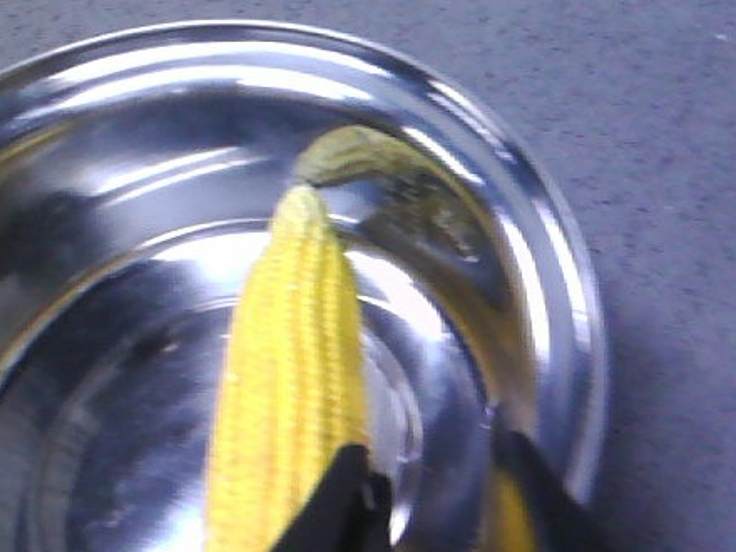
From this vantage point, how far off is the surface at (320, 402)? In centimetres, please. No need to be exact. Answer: 24 centimetres
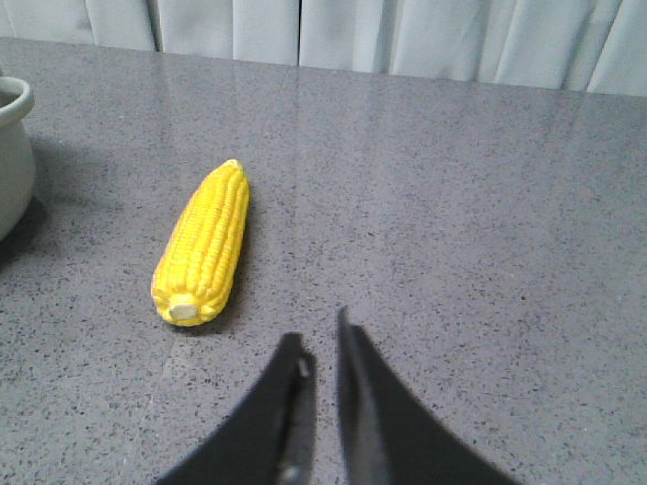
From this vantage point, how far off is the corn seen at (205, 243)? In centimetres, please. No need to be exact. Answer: 35 centimetres
